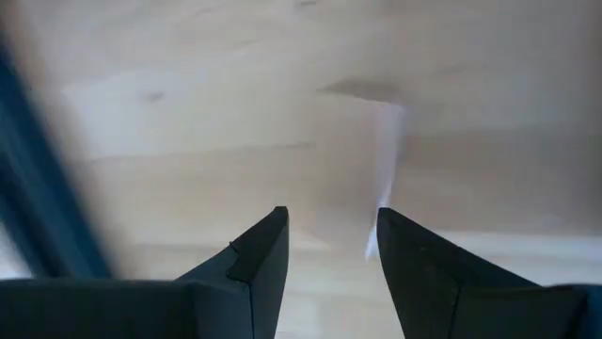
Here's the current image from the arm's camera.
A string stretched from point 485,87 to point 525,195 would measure five centimetres.
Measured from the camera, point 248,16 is thirteen centimetres away.
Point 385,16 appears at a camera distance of twelve centimetres.
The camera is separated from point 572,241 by twelve centimetres.
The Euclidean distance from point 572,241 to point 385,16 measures twelve centimetres.
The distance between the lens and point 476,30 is eleven centimetres.
